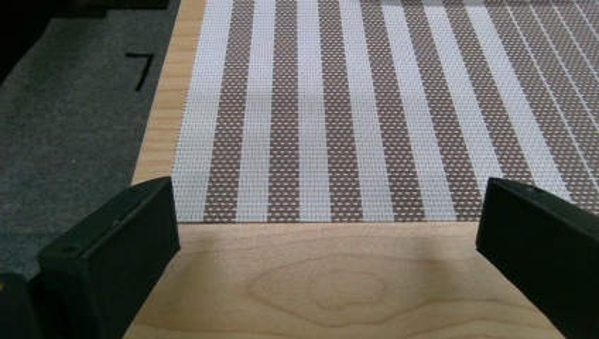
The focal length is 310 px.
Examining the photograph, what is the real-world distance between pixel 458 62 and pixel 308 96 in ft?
0.244

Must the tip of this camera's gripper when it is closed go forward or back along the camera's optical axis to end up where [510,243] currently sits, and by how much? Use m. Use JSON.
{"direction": "back", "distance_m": 0.039}

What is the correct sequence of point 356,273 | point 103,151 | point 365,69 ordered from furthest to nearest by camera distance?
1. point 103,151
2. point 365,69
3. point 356,273

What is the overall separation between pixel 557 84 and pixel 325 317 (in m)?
0.146

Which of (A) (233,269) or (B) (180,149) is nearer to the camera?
(A) (233,269)

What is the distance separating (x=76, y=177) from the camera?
797mm

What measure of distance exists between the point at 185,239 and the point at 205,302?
0.022 meters

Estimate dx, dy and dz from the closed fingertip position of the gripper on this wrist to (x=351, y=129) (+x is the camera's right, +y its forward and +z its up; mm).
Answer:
(12, 13, 24)

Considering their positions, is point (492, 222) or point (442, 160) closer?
point (492, 222)

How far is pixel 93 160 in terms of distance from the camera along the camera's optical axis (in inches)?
32.38

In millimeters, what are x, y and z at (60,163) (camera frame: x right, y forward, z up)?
(-644, 817, 18)

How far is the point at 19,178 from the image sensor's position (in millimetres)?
793

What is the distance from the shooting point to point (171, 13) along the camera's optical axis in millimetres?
1099

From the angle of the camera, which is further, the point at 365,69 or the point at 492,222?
the point at 365,69

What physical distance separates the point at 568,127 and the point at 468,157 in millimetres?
49

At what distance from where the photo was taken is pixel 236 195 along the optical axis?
0.112m

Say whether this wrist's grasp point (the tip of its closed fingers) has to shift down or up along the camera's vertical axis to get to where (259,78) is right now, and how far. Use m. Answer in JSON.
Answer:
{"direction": "up", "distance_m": 0.049}

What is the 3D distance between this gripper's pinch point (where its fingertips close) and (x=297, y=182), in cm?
1.1

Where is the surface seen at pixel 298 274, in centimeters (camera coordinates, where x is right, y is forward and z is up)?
(0.0, 10.0, -3.4)

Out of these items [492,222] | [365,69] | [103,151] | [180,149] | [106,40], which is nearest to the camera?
[492,222]

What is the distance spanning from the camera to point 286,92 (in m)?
0.134

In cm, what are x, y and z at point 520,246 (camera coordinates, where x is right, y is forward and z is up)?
(5.3, 7.2, -1.8)

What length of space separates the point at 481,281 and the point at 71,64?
125.2cm

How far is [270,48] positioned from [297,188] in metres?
0.074

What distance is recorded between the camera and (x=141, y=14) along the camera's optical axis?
3.594 ft

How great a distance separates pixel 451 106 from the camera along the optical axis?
132mm

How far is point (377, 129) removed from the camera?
12.6 centimetres
